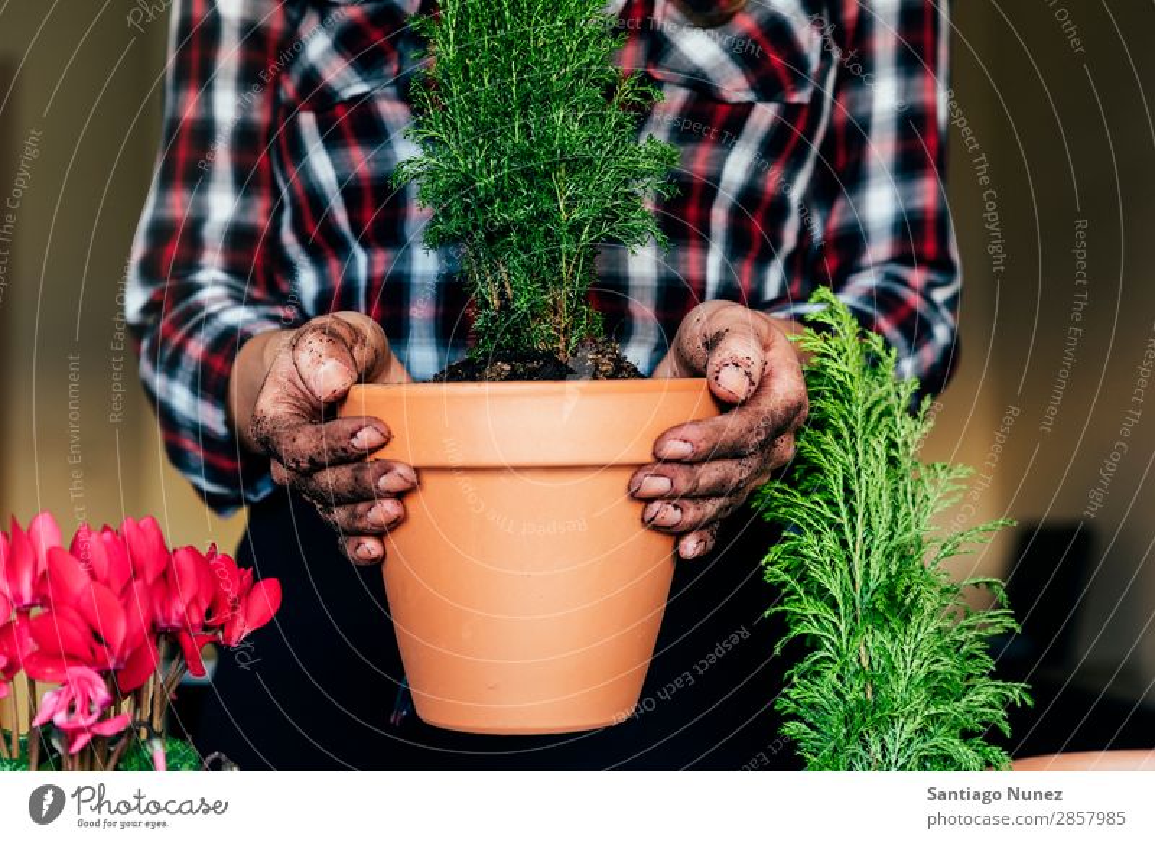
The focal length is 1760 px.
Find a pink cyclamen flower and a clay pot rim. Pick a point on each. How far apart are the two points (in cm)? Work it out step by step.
Pink cyclamen flower: at (185, 601), depth ≈ 76.3 cm
Clay pot rim: at (529, 421), depth ≈ 79.4 cm
Offset in the image plane ≈ 16.7 cm
Depth offset = 79.4 - 76.3 = 3.1 cm
Straight-line distance = √(offset in the image plane² + depth offset²) = √(16.7² + 3.1²) = 17.0 cm
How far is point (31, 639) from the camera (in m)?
0.75
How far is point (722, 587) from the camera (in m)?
1.03
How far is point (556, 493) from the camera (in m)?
0.80
